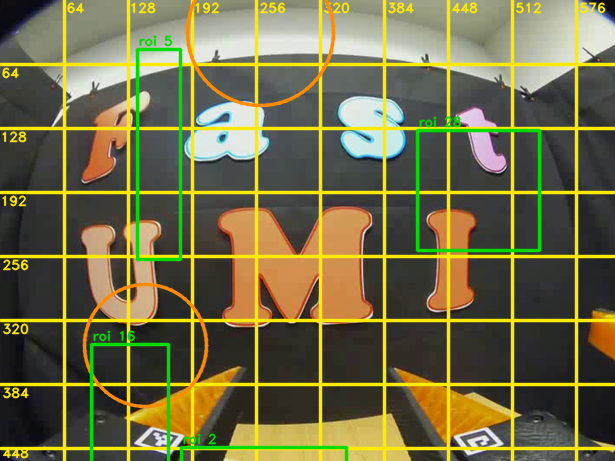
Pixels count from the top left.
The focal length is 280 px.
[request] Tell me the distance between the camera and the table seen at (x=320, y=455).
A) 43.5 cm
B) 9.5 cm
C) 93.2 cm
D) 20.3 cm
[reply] A
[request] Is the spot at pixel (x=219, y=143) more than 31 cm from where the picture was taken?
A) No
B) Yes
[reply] B
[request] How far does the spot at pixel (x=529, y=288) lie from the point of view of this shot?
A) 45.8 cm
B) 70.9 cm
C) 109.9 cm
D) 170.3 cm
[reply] B
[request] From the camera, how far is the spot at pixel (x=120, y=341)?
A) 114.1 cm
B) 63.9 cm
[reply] B
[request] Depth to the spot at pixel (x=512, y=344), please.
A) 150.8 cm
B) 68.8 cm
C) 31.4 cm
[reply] B
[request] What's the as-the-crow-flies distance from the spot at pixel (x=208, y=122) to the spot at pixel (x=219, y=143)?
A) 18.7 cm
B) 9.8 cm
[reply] B
